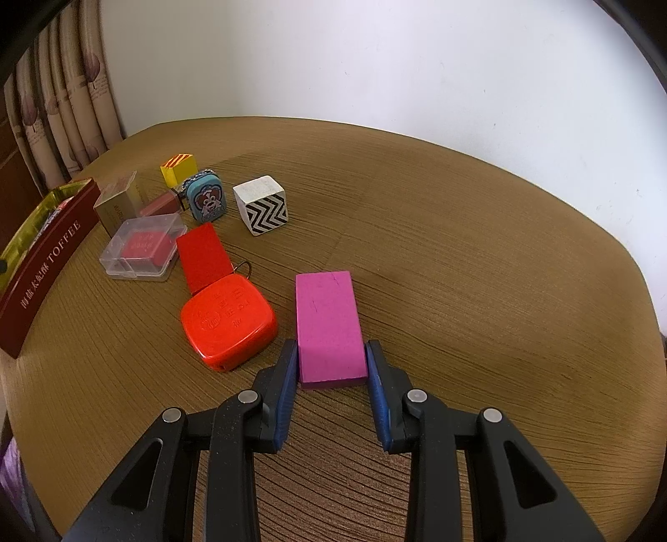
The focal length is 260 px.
> How far away does pixel column 124, row 187 sit from the point where this was shot? A rough figure will do.
approximately 17 centimeters
> For this image, determine the depth of pixel column 156, row 299. A rough figure will do.
approximately 15 centimeters
> What's the range from the camera to pixel column 487, row 198? A rough figure will do.
approximately 23 centimeters
> Is pixel column 289, row 227 further back in the scene than pixel column 407, row 68?
no
> How much greater is the camera distance to pixel column 480, row 171 than to pixel column 297, row 472? A rough figure will do.
approximately 18 centimeters
